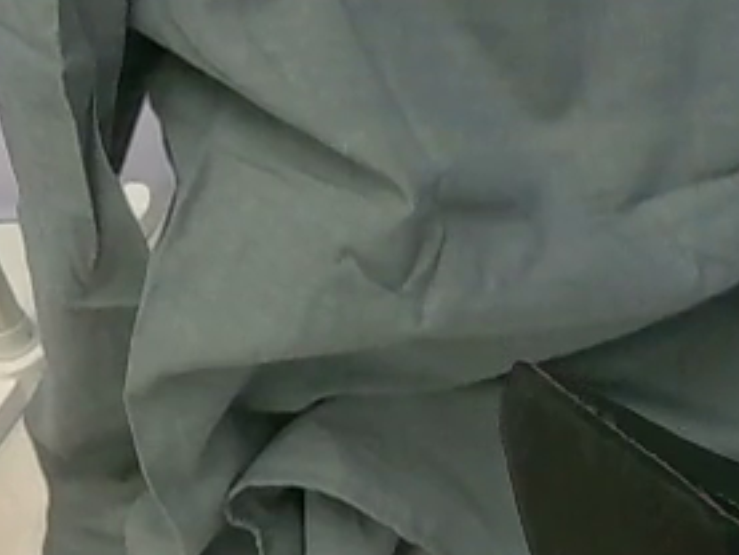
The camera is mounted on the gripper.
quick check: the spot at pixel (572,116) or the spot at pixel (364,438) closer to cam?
The spot at pixel (572,116)
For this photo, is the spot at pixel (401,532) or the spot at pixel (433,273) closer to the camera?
The spot at pixel (433,273)
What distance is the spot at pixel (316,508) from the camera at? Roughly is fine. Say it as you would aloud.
Forty-six centimetres
